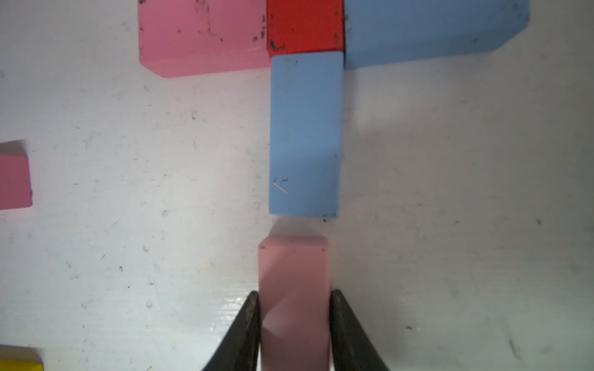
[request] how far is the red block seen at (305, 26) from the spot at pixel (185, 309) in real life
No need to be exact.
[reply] About 5 inches.
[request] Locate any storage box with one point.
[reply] No storage box in view, so I can't say.
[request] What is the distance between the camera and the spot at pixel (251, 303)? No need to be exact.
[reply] Maybe 3 inches.
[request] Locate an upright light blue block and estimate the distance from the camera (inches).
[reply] (305, 134), 3 inches
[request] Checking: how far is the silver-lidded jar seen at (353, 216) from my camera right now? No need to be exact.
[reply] I can't answer that: there isn't a silver-lidded jar in the photo.
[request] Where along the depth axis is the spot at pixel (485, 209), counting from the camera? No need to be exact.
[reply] 3 inches.
